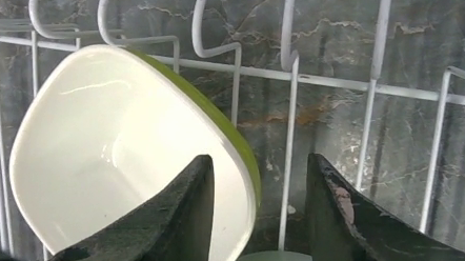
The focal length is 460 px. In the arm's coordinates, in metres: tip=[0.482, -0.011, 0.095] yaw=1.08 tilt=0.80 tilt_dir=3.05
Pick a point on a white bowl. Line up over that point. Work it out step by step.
White bowl: at (119, 122)
Going straight down, the gripper lands at: (322, 121)
Offset right in the picture ≈ -0.089 m
Offset up in the picture ≈ 0.001 m
Picture right, in the arm's axes = (cos(yaw), sin(yaw)) = (cos(1.08), sin(1.08)) = (0.471, 0.882)
Picture up, in the arm's axes = (-sin(yaw), cos(yaw)) = (-0.882, 0.471)
Move = offset right × picture right + offset up × picture up = -0.089 × (0.471, 0.882) + 0.001 × (-0.882, 0.471) = (-0.043, -0.078) m
New position = tip + move = (0.482, -0.011) + (-0.043, -0.078) = (0.439, -0.089) m
Length of the move = √((-0.043)² + (-0.078)²) = 0.089 m
Already lined up (within 0.02 m)? 0.089 ≥ 0.02, so no
